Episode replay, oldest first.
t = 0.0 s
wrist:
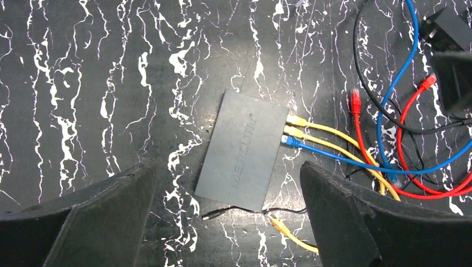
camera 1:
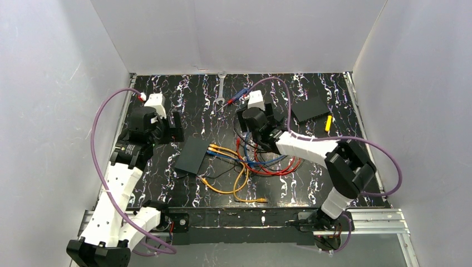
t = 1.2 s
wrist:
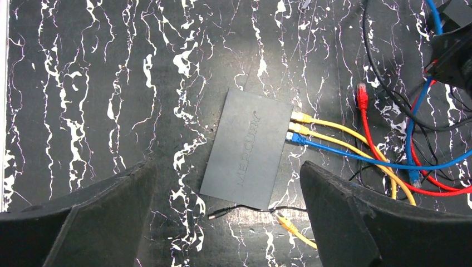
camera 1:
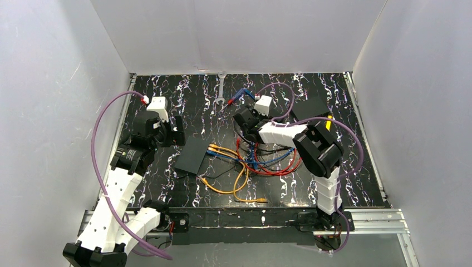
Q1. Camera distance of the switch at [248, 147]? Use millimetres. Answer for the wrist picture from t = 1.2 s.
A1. 344 millimeters

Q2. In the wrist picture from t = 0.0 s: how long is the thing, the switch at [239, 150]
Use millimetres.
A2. 156 millimeters

